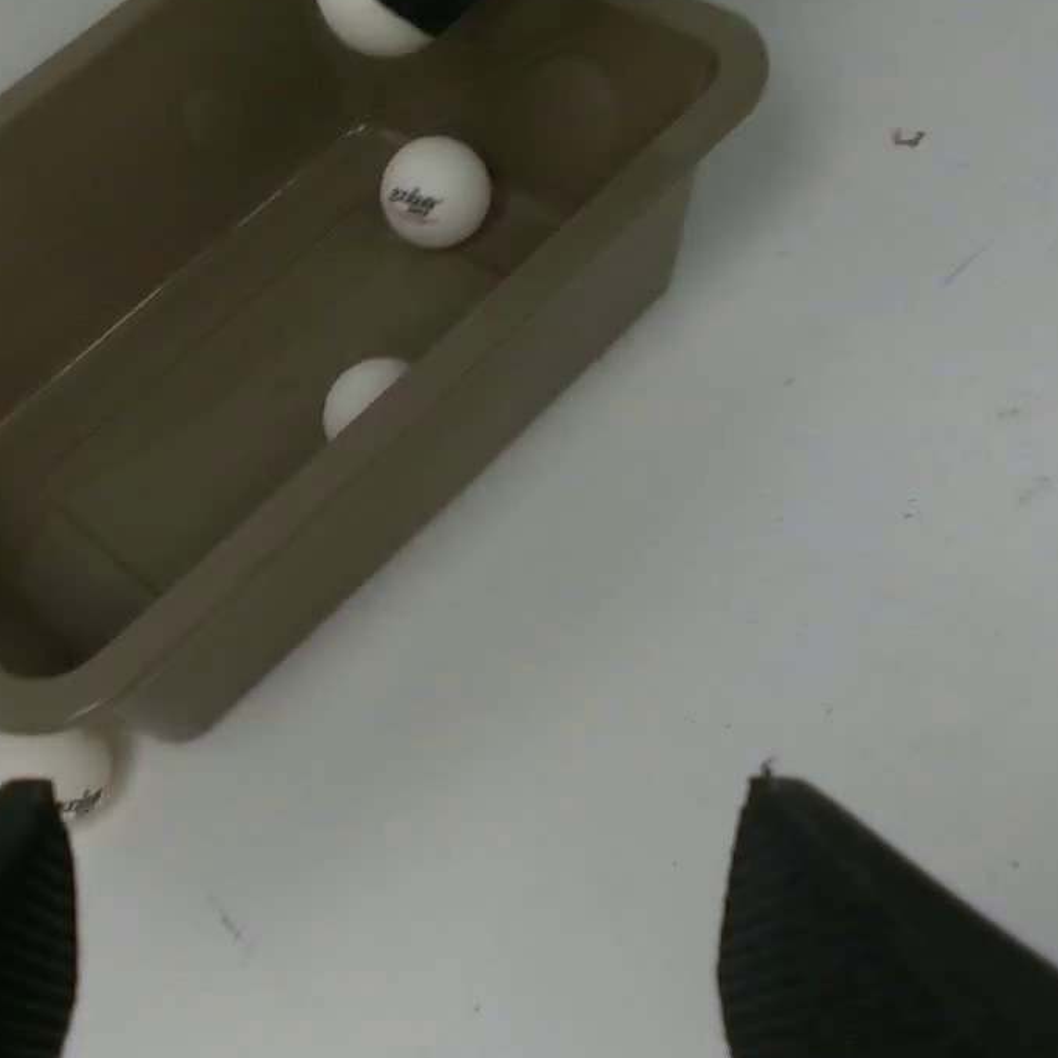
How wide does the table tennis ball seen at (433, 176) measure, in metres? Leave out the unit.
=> 0.040
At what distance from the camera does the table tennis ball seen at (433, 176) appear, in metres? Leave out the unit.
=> 0.499
